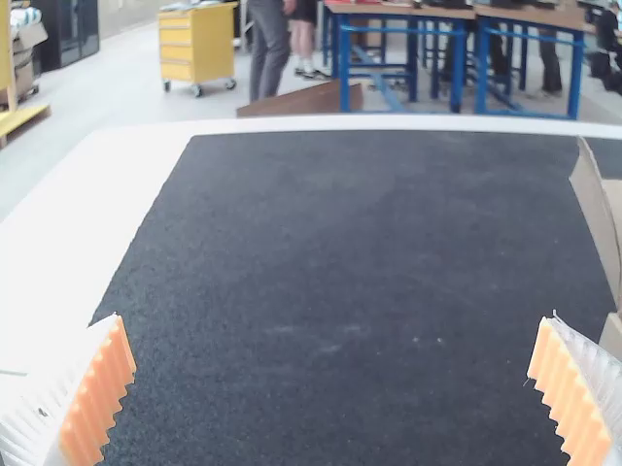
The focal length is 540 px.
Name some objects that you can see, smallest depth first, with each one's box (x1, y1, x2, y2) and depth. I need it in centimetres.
1. brown cardboard sheet: [570, 138, 622, 309]; 34.3 cm
2. blue metal workbench: [475, 6, 585, 119]; 310.4 cm
3. cardboard box: [237, 80, 363, 117]; 326.1 cm
4. yellow drawer cabinet: [158, 2, 237, 97]; 489.8 cm
5. black cabinet: [31, 0, 99, 71]; 606.6 cm

